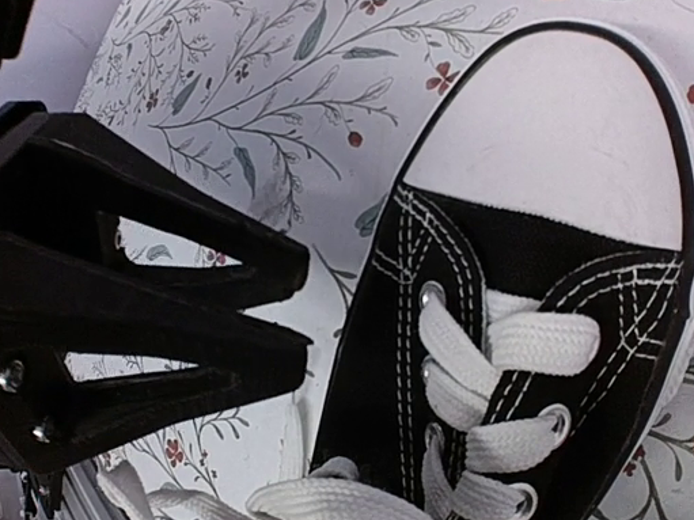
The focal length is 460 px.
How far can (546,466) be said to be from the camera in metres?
0.076

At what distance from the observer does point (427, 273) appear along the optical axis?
0.106 meters

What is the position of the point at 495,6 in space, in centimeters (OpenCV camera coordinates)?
(5.4, -9.3, 14.7)

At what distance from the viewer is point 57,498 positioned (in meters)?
0.313

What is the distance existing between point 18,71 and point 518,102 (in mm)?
597

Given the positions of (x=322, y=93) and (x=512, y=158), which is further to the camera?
(x=322, y=93)

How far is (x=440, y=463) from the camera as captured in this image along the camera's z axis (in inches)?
3.67

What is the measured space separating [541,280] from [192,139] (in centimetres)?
22.6

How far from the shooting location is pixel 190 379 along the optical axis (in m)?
0.100

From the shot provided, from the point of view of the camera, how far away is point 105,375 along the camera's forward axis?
11.09 inches

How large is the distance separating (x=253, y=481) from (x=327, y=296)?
8.7 centimetres

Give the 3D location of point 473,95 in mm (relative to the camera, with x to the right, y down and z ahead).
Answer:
(30, -40, 104)

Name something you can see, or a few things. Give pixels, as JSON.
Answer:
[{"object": "white lace", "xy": [364, 501]}]

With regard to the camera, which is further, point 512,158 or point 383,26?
point 383,26

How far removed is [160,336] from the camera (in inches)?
3.16

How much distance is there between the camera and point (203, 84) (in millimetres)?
260

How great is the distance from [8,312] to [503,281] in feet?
0.305
